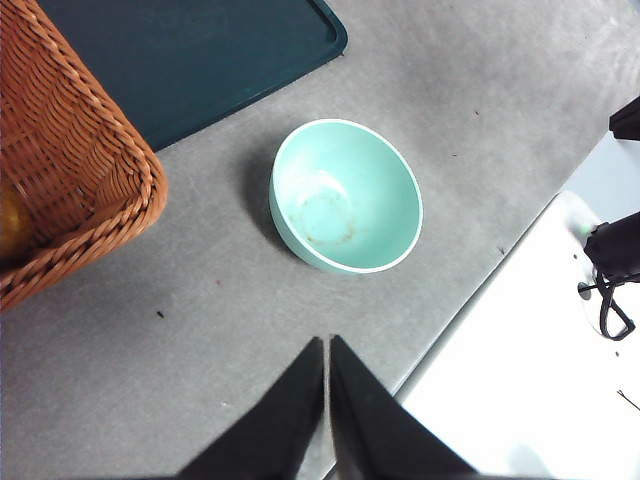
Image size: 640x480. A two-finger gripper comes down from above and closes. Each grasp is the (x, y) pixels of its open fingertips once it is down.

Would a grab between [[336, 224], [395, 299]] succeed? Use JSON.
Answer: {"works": true}

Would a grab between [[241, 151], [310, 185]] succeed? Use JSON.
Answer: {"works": true}

